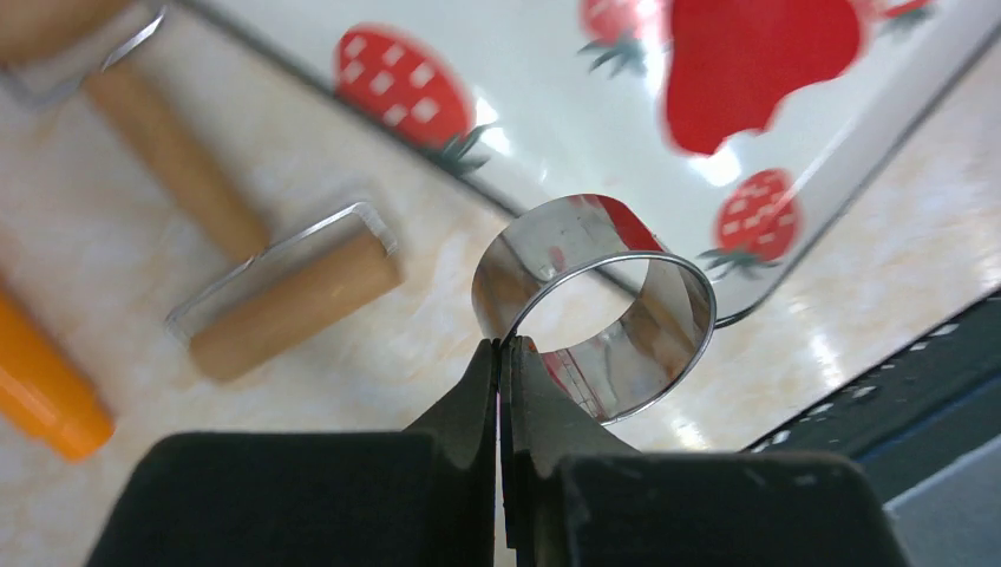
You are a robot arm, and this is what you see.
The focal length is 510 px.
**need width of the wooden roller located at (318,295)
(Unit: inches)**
1.2 in.

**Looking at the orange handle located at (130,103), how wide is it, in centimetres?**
2.3 cm.

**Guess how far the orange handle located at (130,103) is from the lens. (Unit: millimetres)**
205 mm.

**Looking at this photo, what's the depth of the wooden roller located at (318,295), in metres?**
0.239 m.

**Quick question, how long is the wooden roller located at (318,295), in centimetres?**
10.5 cm.

